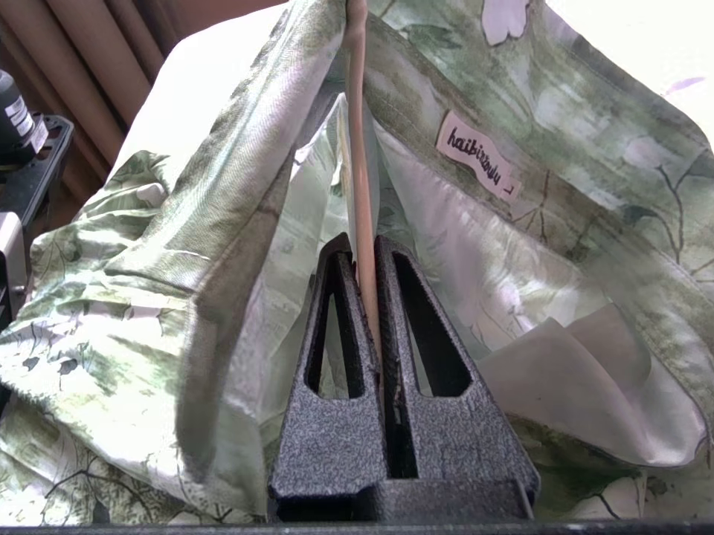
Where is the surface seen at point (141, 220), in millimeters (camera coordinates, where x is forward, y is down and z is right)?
(409, -41, -188)

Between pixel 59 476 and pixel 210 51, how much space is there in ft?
1.701

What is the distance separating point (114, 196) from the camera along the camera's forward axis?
1.506ft

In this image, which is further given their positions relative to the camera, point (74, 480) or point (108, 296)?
point (108, 296)

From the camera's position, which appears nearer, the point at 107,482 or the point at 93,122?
the point at 107,482

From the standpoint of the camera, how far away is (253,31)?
2.016 feet

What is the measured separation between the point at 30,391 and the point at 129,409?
7.6 cm

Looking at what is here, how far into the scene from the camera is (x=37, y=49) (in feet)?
3.819

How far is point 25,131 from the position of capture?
57.2 cm

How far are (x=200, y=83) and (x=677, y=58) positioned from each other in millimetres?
478

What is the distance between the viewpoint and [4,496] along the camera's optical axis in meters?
0.280

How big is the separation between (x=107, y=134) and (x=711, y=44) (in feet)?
4.642

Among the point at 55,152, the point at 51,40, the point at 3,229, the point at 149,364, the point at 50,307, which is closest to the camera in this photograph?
the point at 149,364

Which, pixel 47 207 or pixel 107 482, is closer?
pixel 107 482

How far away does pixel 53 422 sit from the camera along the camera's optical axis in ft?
0.985

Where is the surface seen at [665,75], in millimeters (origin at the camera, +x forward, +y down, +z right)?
(403, -155, 248)

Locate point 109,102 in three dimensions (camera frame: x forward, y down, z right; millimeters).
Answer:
(1348, -476, -714)

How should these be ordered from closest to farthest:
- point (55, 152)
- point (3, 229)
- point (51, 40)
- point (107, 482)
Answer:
point (107, 482) < point (3, 229) < point (55, 152) < point (51, 40)

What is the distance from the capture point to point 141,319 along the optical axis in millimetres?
340

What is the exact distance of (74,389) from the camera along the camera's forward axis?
302mm

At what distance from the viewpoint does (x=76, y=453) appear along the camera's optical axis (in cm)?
27.7

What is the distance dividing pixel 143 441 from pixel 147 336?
90 millimetres

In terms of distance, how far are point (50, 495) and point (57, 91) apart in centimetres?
131.6
